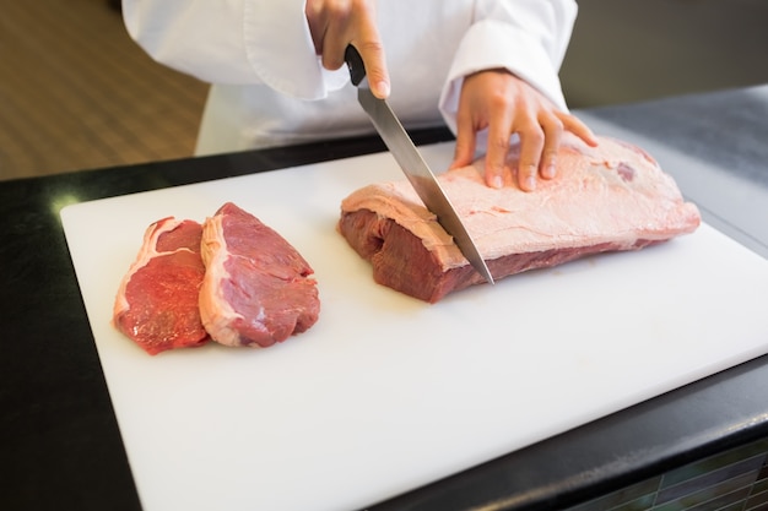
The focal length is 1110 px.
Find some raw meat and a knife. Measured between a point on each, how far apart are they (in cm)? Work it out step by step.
Raw meat: at (518, 218), depth ≈ 108.9 cm
Knife: at (414, 162), depth ≈ 107.6 cm
Gap in the image plane ≈ 11.6 cm
Depth gap = 108.9 - 107.6 = 1.3 cm
Distance = sqrt(gap in the image plane^2 + depth gap^2) = sqrt(11.6^2 + 1.3^2) = 11.7 cm
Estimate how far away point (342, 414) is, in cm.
92.2
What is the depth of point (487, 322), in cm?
103.0
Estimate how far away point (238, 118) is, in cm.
132.5
